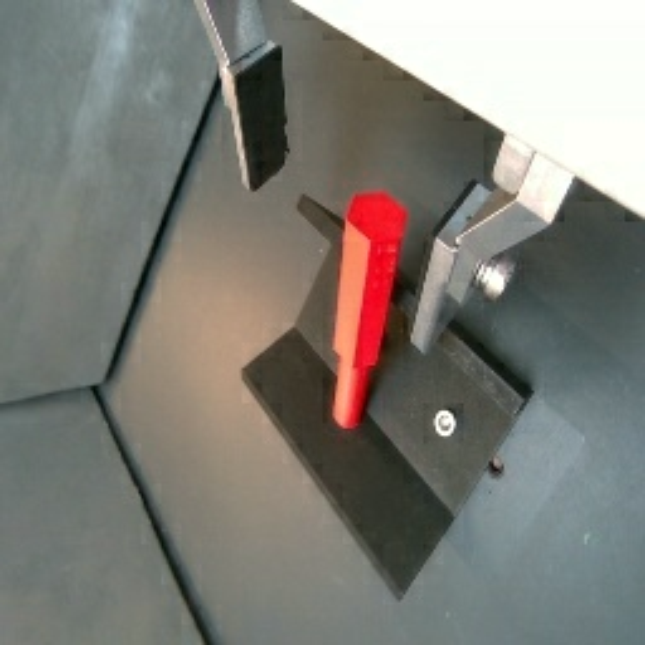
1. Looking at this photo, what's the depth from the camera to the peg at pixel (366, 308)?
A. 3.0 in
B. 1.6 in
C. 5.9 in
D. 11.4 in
C.
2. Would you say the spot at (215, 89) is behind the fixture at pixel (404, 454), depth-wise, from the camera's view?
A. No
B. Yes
B.
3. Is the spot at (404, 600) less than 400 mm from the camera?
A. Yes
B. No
A.
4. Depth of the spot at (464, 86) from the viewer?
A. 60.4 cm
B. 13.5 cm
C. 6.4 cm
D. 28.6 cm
C.
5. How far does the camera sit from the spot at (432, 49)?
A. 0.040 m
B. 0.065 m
B.
